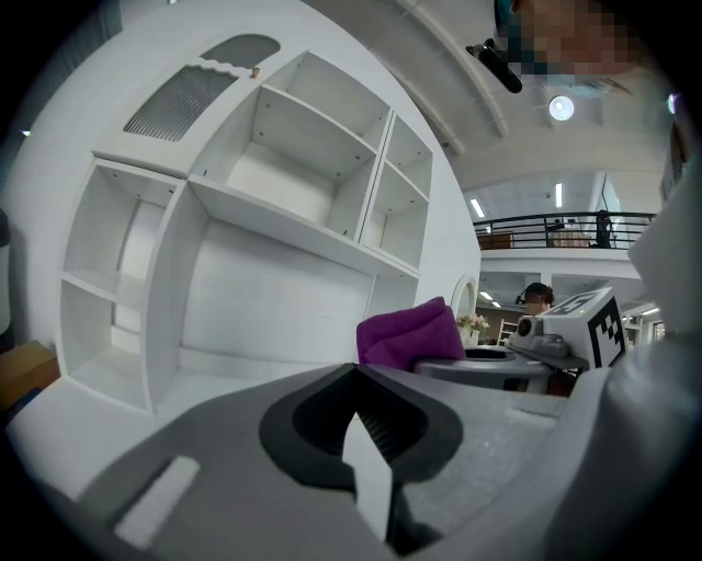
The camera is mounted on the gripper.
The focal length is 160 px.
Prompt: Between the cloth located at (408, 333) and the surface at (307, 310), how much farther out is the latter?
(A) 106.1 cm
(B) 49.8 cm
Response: B

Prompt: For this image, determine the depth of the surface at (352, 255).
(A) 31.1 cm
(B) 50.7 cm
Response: B

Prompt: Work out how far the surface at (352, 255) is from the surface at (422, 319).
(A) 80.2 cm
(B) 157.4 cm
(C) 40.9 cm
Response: C

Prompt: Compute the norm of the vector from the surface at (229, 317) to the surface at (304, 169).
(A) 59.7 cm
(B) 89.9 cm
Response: A

